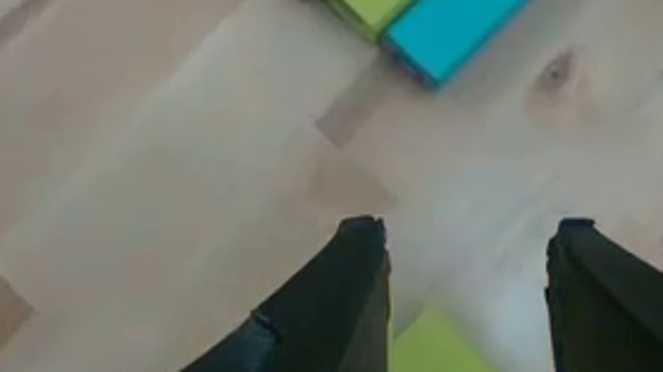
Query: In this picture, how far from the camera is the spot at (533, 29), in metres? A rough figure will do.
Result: 0.25 m
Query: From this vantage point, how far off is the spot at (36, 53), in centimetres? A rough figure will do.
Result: 25 cm
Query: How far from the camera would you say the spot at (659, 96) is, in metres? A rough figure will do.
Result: 0.25 m
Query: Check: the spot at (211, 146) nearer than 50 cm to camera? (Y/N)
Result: Y
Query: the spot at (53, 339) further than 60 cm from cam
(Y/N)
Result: N
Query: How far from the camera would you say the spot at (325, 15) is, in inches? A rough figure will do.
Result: 10 in
